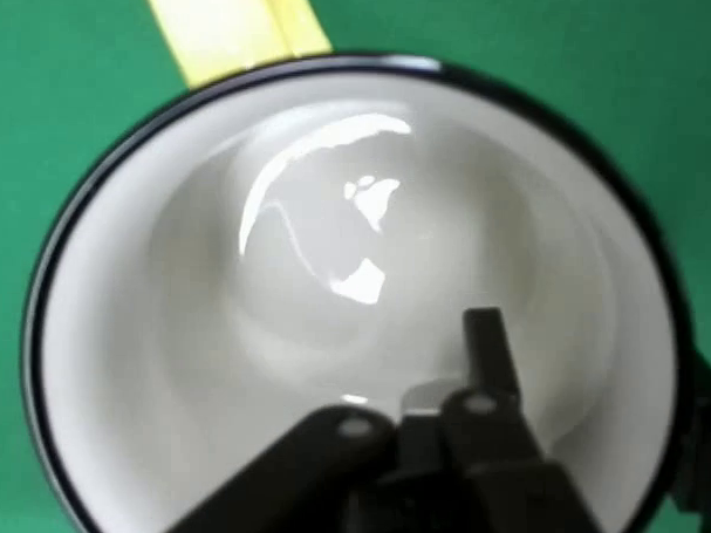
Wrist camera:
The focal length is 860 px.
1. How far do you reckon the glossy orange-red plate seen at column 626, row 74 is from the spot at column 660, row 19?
glossy orange-red plate not visible
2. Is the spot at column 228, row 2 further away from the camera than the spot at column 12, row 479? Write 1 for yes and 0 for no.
0
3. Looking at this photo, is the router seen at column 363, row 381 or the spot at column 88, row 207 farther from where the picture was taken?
not in this picture
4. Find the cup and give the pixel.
column 344, row 231
